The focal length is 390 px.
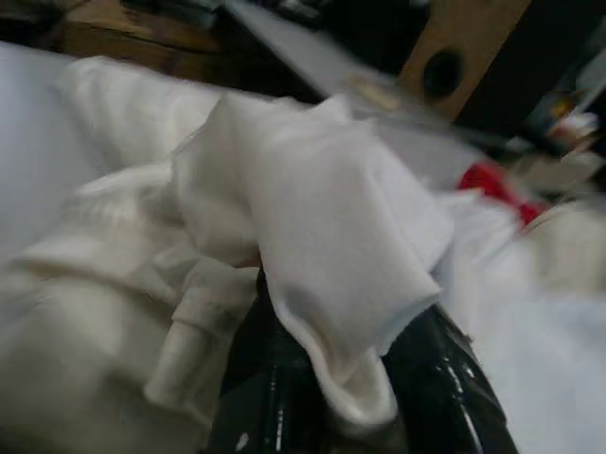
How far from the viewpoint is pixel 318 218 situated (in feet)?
0.21

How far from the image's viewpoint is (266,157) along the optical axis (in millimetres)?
75

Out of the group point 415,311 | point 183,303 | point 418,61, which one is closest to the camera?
point 415,311

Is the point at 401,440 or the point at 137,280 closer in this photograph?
the point at 401,440

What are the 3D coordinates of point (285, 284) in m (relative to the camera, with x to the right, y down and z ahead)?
(-0.003, 0.009, 0.061)

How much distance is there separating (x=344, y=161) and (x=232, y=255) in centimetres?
4.1

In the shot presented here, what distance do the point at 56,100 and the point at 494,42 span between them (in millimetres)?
807

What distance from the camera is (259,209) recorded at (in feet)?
0.22

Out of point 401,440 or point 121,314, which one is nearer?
point 401,440

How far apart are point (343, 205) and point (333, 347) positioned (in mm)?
22

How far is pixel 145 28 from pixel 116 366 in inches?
43.53

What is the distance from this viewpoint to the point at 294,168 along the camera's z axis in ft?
0.23

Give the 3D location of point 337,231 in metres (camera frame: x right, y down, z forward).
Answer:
(0.005, 0.000, 0.062)

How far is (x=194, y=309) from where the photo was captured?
0.275ft

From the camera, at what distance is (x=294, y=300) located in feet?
0.20

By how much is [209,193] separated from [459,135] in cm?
81.5

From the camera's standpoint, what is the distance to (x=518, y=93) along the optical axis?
87.1 centimetres

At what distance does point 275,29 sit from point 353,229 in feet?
2.98

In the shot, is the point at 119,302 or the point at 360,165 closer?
the point at 360,165

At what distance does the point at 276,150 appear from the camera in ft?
0.25

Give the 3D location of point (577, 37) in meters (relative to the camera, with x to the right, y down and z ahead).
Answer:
(0.590, -0.418, 0.837)

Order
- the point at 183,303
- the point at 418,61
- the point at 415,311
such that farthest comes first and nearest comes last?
the point at 418,61
the point at 183,303
the point at 415,311

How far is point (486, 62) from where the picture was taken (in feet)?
2.62
